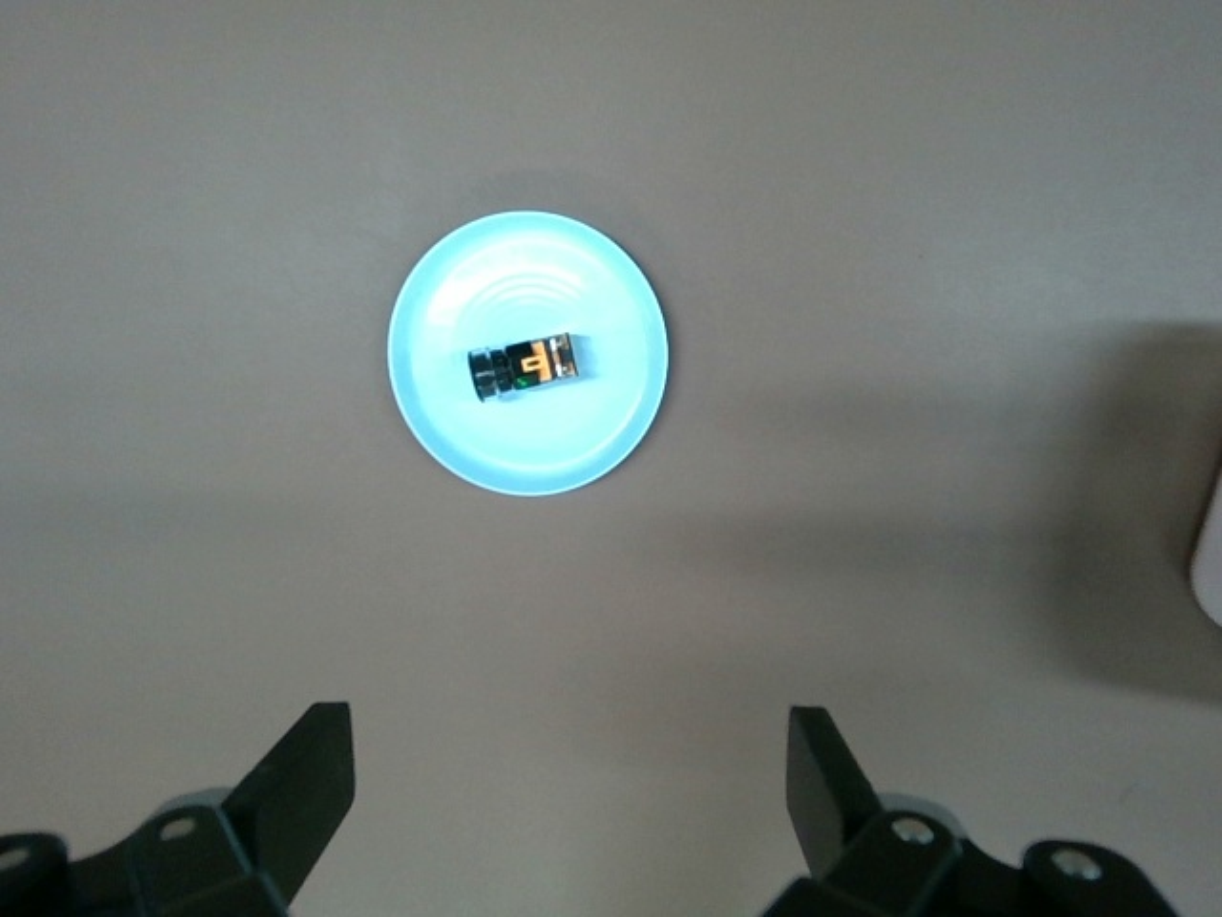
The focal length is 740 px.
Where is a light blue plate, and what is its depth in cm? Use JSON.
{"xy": [510, 277], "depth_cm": 48.7}
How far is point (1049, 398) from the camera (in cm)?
49.1
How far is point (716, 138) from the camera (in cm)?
47.3
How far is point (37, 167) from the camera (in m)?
0.497
